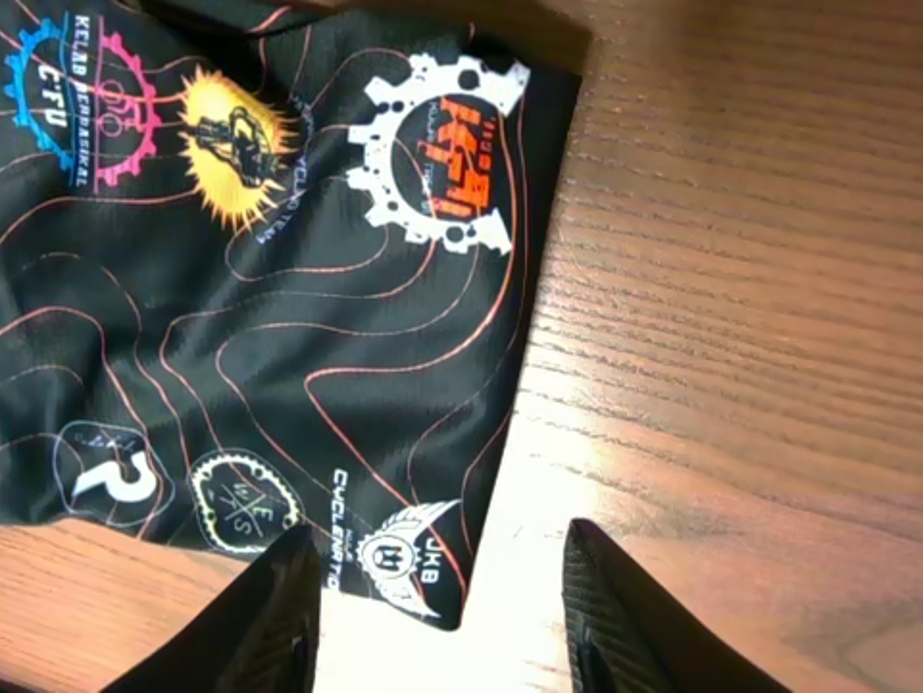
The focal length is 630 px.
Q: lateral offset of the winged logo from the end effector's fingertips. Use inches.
left by 0.6 in
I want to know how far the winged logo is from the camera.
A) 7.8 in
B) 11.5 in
A
